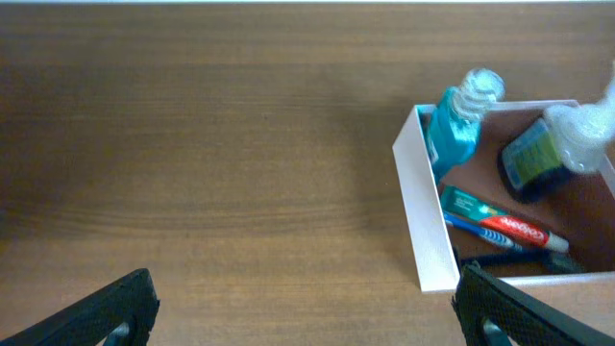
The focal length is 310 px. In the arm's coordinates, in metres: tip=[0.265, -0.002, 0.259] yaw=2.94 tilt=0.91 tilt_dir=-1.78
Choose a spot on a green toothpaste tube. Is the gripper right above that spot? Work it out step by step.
Green toothpaste tube: at (459, 203)
Spot straight below the gripper: (302, 314)
Offset right in the picture ≈ 0.193 m
Offset up in the picture ≈ 0.128 m
Picture right, in the arm's axes = (cos(yaw), sin(yaw)) = (cos(2.94), sin(2.94)) = (-0.980, 0.200)
Picture up, in the arm's axes = (-sin(yaw), cos(yaw)) = (-0.200, -0.980)
Move = offset right * picture right + offset up * picture up = 0.193 * (-0.980, 0.200) + 0.128 * (-0.200, -0.980) = (-0.215, -0.087) m
New position = tip + move = (0.265, -0.002) + (-0.215, -0.087) = (0.050, -0.089) m
Length of the move = sqrt((-0.215)^2 + (-0.087)^2) = 0.232 m
Lined up (within 0.02 m)? 0.232 >= 0.02, so no
